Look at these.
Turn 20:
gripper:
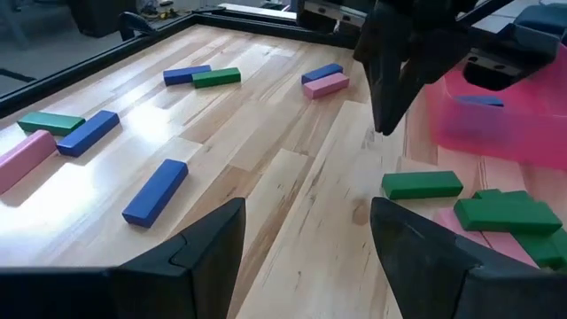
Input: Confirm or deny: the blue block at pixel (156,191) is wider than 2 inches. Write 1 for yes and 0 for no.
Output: 0
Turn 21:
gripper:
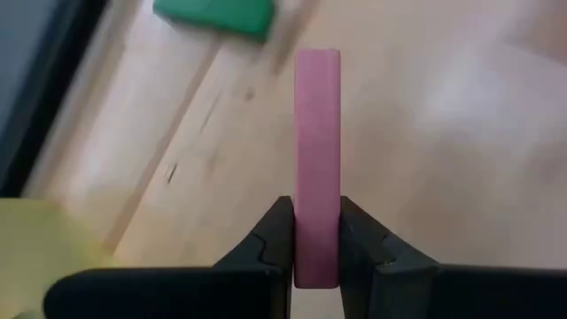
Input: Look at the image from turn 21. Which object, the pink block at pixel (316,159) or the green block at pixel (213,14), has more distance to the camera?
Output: the green block
